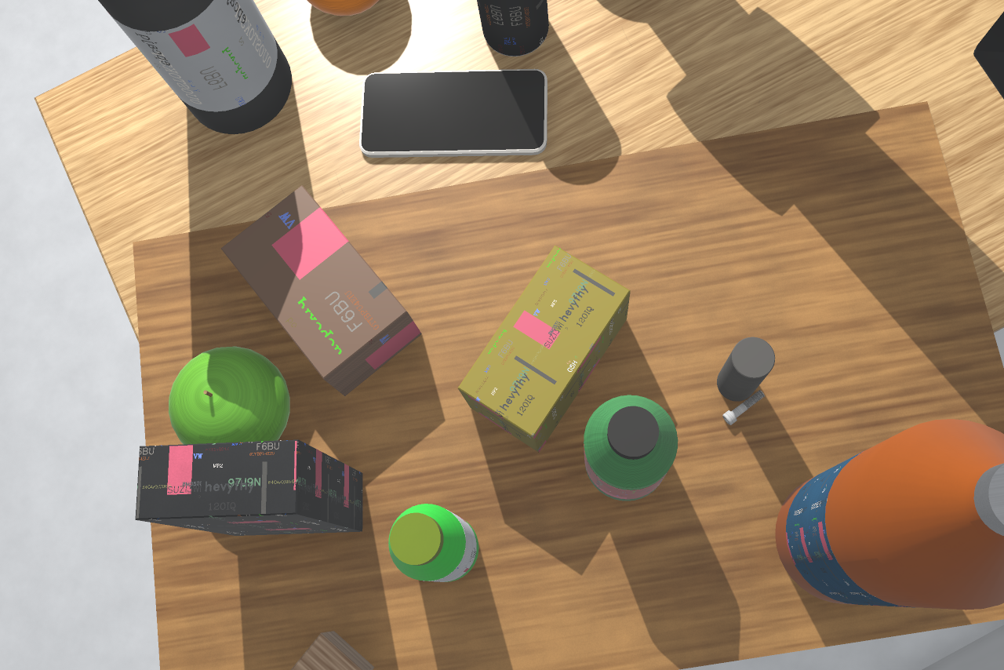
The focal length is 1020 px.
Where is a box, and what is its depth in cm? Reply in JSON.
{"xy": [321, 291], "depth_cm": 70.8}
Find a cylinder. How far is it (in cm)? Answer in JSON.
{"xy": [745, 369], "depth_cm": 65.2}
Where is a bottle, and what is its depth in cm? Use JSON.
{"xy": [629, 447], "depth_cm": 59.5}
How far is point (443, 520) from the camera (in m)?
0.622
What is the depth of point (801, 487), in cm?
67.8
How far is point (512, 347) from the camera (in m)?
0.674
